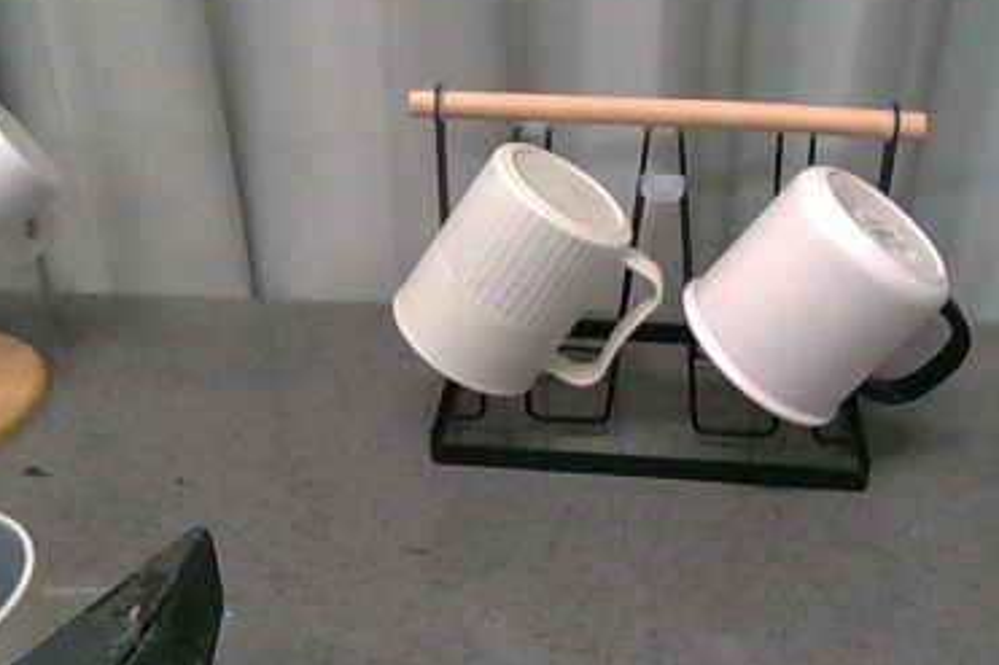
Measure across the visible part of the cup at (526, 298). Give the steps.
True size: about 11.4 cm
Endpoints: (465, 386), (602, 190)
Size in the image = sqrt((602 - 465)^2 + (386 - 190)^2) = 239 px
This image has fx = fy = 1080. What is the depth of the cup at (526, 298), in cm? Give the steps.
Distance from the camera = focal length * true size / size in the image = 1080 * 11.4 / 239 = 51.5 cm
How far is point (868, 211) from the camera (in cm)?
48.1
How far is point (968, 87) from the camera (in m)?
0.64
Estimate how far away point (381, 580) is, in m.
0.48
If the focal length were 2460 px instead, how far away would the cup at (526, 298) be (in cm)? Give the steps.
Distance from the camera = focal length * true size / size in the image = 2460 * 11.4 / 239 = 117.3 cm
